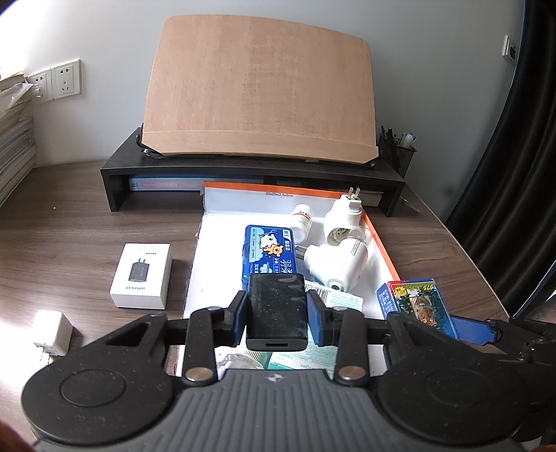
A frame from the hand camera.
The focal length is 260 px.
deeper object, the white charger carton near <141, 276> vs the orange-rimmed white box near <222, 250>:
orange-rimmed white box
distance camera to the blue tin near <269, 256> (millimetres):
281
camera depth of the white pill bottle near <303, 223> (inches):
13.3
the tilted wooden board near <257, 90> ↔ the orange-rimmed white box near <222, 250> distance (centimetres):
25.3
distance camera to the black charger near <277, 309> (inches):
5.3
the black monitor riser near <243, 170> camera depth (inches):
13.7
